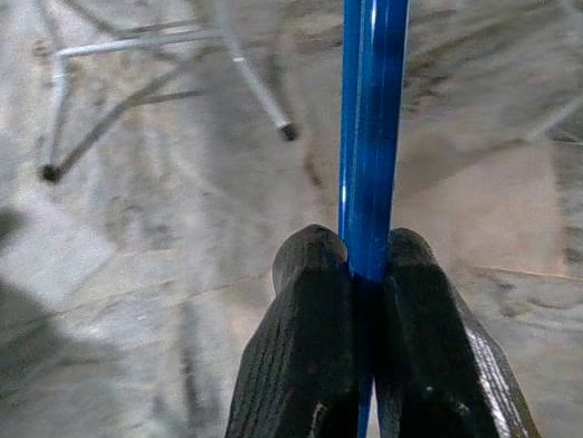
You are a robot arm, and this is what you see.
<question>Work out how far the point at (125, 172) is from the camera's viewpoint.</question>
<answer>0.935 m</answer>
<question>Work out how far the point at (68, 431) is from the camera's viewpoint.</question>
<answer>0.773 m</answer>
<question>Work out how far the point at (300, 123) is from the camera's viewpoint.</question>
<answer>0.966 m</answer>
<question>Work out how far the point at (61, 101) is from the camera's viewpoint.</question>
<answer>0.914 m</answer>
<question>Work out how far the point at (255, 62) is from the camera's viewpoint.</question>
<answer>1.047 m</answer>
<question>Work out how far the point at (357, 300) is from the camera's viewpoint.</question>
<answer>0.075 m</answer>
